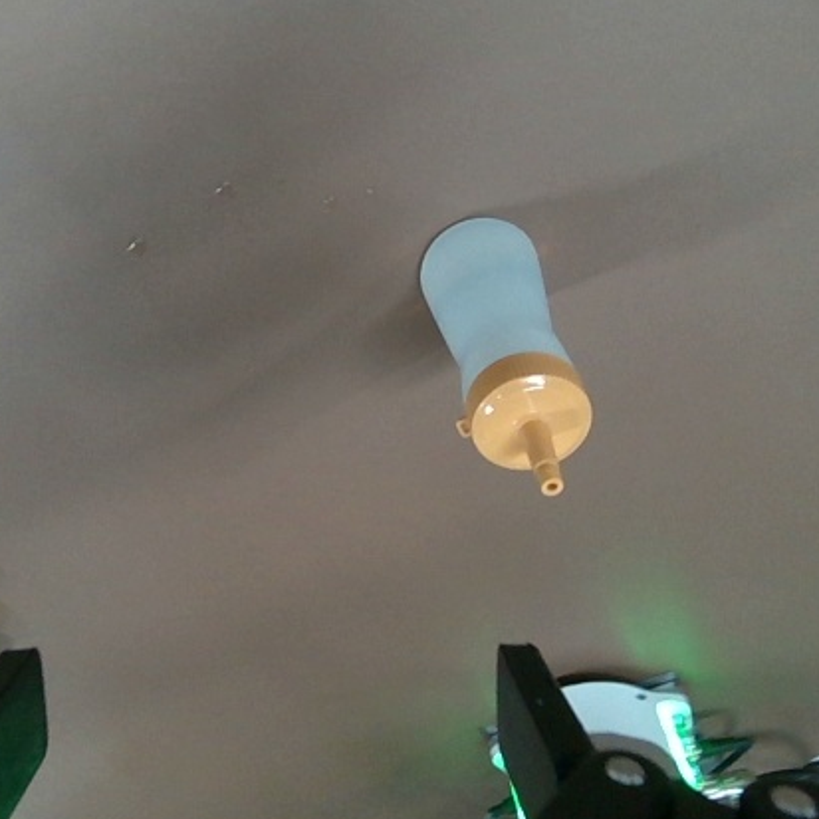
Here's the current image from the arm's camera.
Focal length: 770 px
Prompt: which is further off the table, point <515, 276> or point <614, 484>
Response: point <515, 276>

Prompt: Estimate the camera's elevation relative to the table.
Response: 429 mm

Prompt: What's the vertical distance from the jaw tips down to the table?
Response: 326 mm

